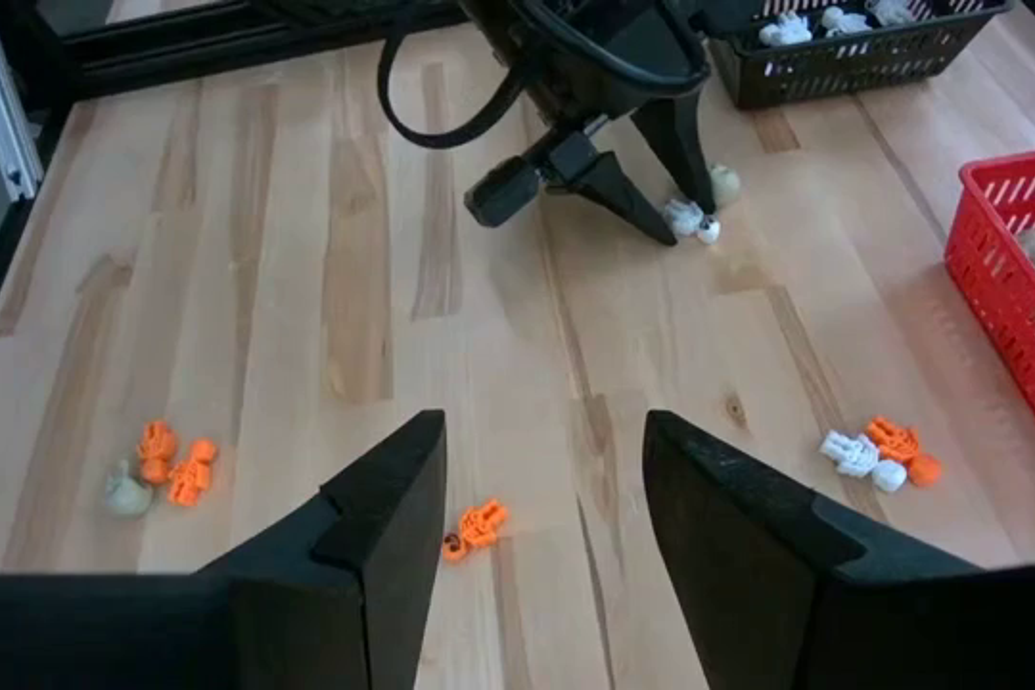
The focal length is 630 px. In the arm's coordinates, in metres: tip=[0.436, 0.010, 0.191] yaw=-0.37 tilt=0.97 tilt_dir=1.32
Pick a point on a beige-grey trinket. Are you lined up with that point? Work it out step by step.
Beige-grey trinket: pixel (725, 186)
Where the gripper would land if lowered vertically: (603, 636)
Offset right in the image ≈ 0.094 m
Offset up in the image ≈ 0.232 m
Image right, in the arm's axes = (cos(yaw), sin(yaw)) = (cos(-0.37), sin(-0.37)) = (0.932, -0.362)
Image up, in the arm's axes = (-sin(yaw), cos(yaw)) = (0.362, 0.932)
Move = offset right * image right + offset up * image up = 0.094 * (0.932, -0.362) + 0.232 * (0.362, 0.932) = (0.172, 0.182) m
Goal = tip + move = (0.436, 0.010) + (0.172, 0.182) = (0.608, 0.192) m
Length of the move = sqrt(0.172^2 + 0.182^2) = 0.250 m
Lined up (within 0.02 m)? 0.250 >= 0.02, so no
